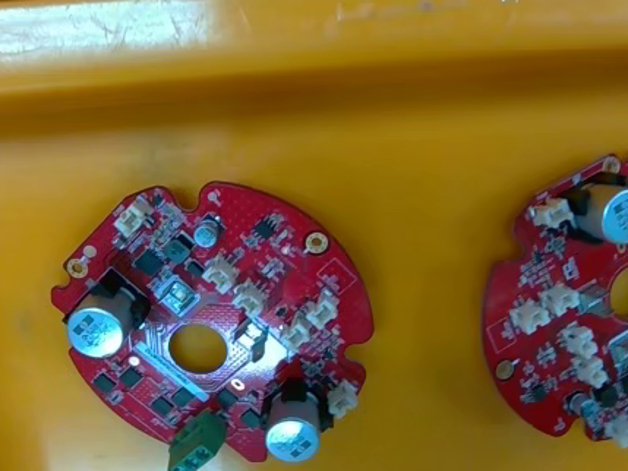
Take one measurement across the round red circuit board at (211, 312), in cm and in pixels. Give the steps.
Actual span: about 7.2 cm
Edges: (111, 212), (281, 382)
Apparent span = sqrt((281 - 111)^2 + (382 - 212)^2) = 240 px
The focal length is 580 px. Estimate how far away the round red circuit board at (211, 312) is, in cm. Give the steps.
Depth = focal length * actual span / apparent span = 580 * 7.2 / 240 = 17.4 cm
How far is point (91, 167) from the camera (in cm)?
16.5
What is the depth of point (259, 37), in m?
0.100
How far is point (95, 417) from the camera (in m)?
0.184
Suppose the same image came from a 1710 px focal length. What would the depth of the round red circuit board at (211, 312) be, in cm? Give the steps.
Depth = focal length * actual span / apparent span = 1710 * 7.2 / 240 = 51.3 cm
